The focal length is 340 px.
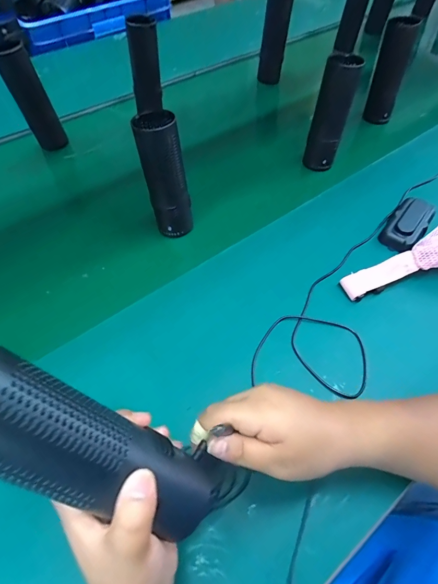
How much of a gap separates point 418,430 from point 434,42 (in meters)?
1.563

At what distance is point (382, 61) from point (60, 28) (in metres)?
0.853

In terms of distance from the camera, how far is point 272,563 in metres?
0.287

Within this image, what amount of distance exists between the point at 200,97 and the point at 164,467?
88.4 centimetres

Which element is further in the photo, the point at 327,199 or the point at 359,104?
the point at 359,104

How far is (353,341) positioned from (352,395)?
6.9cm

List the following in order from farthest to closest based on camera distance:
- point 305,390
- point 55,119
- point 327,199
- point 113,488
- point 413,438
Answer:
1. point 55,119
2. point 327,199
3. point 305,390
4. point 413,438
5. point 113,488

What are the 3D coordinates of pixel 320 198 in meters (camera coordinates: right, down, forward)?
(0.171, -0.157, 0.571)

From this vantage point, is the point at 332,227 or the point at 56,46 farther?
the point at 56,46

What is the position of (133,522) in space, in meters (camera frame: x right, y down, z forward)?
(-0.045, 0.122, 0.179)

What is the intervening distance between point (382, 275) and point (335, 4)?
1010 mm

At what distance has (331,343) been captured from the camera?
0.410 meters

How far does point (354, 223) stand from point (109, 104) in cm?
58.0

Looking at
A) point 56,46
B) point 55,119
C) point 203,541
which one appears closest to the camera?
point 203,541

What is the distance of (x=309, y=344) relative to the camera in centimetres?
40.6

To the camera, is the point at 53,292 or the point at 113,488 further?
the point at 53,292

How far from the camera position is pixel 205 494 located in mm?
233

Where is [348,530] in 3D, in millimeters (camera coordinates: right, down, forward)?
(113, 208, 292)

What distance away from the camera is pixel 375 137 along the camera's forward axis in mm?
714

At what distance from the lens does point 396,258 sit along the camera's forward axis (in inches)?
17.66

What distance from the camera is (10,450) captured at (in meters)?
0.162

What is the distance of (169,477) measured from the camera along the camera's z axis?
0.729 feet

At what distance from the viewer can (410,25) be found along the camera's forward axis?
1.877 ft
